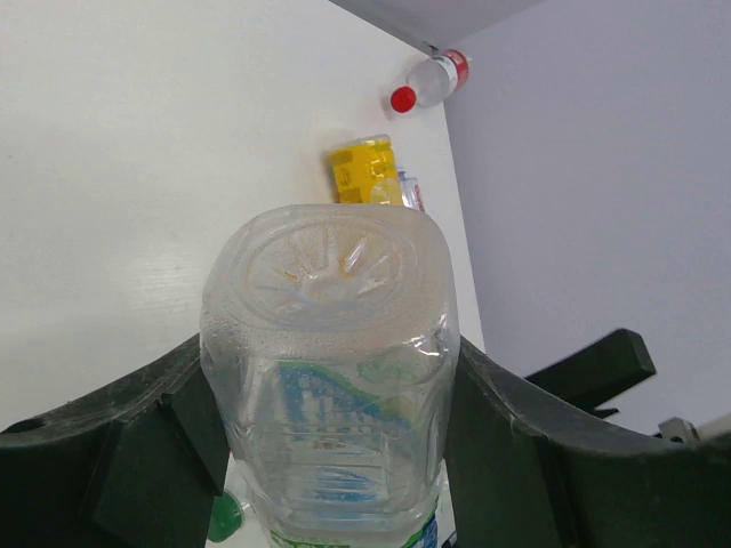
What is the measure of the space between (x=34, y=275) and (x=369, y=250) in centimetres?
26.7

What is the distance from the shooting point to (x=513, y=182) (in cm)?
81.2

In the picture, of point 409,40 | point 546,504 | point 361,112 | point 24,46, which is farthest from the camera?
point 409,40

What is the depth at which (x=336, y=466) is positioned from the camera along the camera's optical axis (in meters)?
0.13

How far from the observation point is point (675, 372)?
704 mm

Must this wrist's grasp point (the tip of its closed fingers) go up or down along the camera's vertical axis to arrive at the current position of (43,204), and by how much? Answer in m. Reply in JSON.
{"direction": "up", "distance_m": 0.063}

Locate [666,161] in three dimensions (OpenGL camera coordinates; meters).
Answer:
(0.418, 0.156, -0.694)

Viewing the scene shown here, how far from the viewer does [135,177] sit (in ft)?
1.21

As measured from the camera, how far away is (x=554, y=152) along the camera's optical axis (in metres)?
0.78

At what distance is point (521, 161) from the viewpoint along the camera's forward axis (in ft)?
2.64

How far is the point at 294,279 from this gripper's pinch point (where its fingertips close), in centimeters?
2.6

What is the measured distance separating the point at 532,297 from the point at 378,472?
72.6 centimetres

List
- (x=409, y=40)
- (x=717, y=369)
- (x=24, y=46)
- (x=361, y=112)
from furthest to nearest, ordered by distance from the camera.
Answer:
(x=409, y=40) > (x=717, y=369) > (x=361, y=112) > (x=24, y=46)

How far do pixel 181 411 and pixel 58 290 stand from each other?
0.908 ft

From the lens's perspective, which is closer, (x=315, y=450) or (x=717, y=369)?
(x=315, y=450)

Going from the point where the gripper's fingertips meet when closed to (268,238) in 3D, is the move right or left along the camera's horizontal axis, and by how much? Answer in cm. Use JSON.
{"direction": "left", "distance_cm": 1.9}

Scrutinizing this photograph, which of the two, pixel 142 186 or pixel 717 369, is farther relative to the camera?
pixel 717 369

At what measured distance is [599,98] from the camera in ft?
2.42

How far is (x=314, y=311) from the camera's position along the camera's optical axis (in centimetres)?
12.3

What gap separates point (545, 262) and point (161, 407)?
779 millimetres

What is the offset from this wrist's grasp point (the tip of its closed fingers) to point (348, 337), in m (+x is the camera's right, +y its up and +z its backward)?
(0.004, 0.003, 0.033)

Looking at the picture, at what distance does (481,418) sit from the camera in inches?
3.47

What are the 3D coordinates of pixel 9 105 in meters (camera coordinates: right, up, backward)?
(-0.225, 0.107, -0.306)

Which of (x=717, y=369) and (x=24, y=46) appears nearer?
(x=24, y=46)

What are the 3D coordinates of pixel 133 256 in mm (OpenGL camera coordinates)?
(-170, 13, -358)

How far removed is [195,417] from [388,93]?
2.139 feet

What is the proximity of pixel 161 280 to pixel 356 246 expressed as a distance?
0.28 metres
